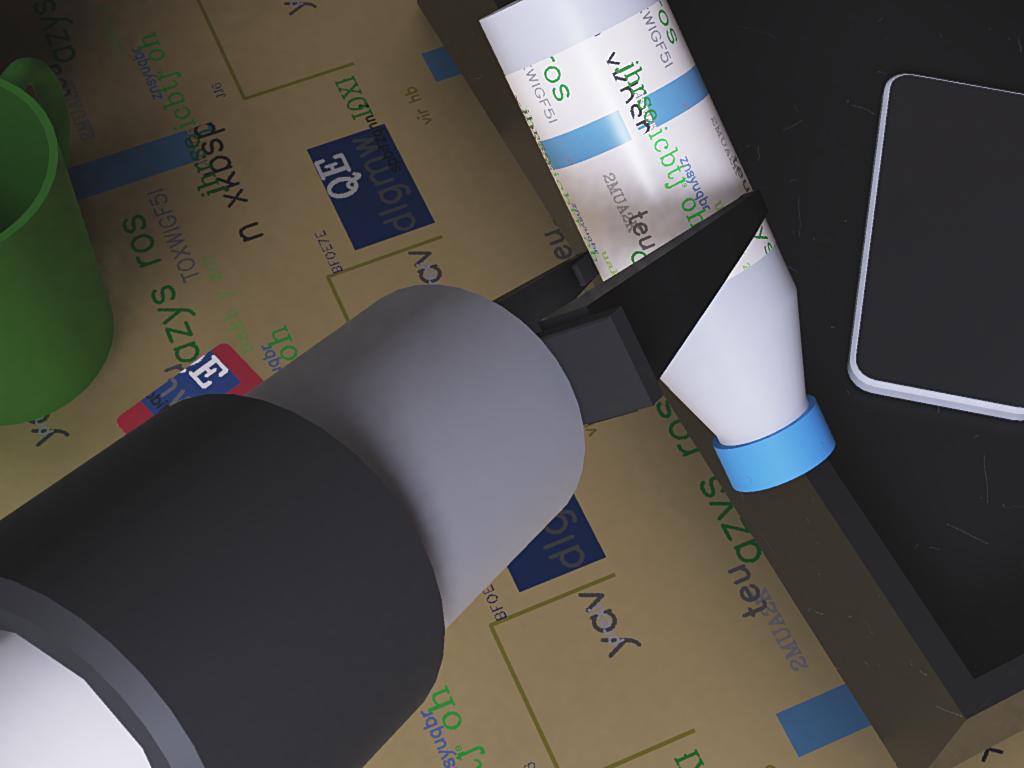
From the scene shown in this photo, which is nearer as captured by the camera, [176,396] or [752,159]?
[176,396]

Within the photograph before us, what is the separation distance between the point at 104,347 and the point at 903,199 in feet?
1.08

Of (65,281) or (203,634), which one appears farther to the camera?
(65,281)

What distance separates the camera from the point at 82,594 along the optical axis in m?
0.26

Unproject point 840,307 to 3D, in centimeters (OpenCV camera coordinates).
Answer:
(13.3, -3.1, 70.5)

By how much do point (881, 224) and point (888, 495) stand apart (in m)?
0.12

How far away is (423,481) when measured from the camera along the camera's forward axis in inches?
12.35

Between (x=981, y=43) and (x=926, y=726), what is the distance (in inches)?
13.32

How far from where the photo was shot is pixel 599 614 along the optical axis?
641 mm

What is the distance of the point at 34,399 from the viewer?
26.06 inches

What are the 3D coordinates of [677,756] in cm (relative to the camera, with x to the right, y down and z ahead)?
(5.8, 13.1, 61.5)

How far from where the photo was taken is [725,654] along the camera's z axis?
2.081 feet

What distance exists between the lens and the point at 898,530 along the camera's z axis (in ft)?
2.16

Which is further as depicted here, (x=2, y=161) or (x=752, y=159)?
(x=752, y=159)

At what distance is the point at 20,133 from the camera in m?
0.63

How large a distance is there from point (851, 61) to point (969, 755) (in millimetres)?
314

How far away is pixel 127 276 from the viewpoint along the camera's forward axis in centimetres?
70.7
